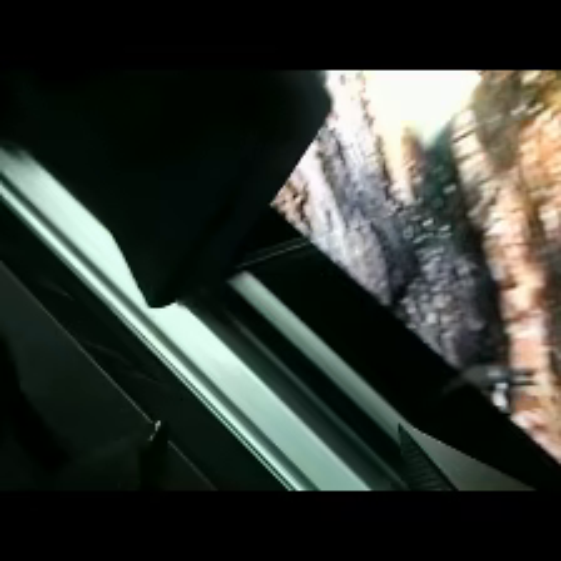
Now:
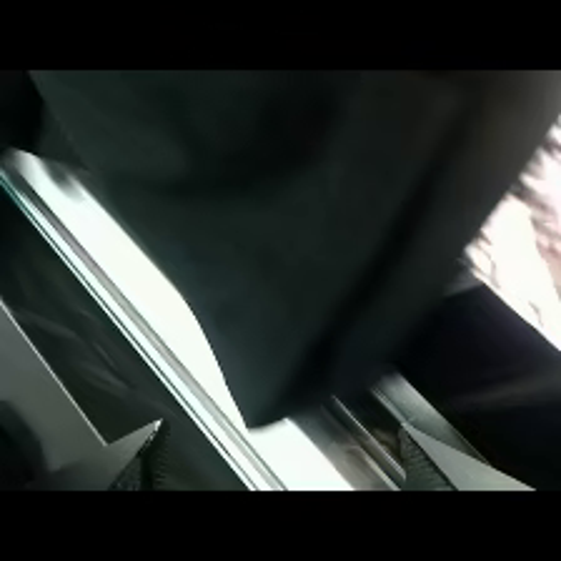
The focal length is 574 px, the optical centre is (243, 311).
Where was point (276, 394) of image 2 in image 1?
[170, 287]
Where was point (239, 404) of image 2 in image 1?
[144, 298]
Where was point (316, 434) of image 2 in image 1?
[196, 309]
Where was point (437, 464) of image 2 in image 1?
on the gripper
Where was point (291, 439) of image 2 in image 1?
[180, 315]
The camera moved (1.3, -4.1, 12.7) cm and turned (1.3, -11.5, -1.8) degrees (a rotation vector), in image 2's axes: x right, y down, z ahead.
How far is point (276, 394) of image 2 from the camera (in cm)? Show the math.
Same point in image 1: (170, 287)
Lens distortion: small
Without the rotation = (170, 287) rotated by (-1.3, 11.5, 1.8) degrees = (286, 300)
Shift in y = 300 - 394 = -94 px
Pixels from centre = 300 - 311 = -11 px
Depth = (focal length · move down - pixels from centre · move ahead) / shift = (574 · (-4.1) - (-11) · 12.7) / (-94) = (-2353.4 - (-139.7)) / (-94) = -2213.7 / (-94) = 23.5 cm
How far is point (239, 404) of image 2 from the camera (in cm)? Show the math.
Same point in image 1: (144, 298)
Lens distortion: small
Without the rotation = (144, 298) rotated by (-1.3, 11.5, 1.8) degrees = (260, 310)
Shift in y = 310 - 404 = -94 px
Pixels from centre = 310 - 311 = -1 px
Depth = (focal length · move down - pixels from centre · move ahead) / shift = (574 · (-4.1) - (-1) · 12.7) / (-94) = (-2353.4 - (-12.7)) / (-94) = -2340.7 / (-94) = 24.9 cm
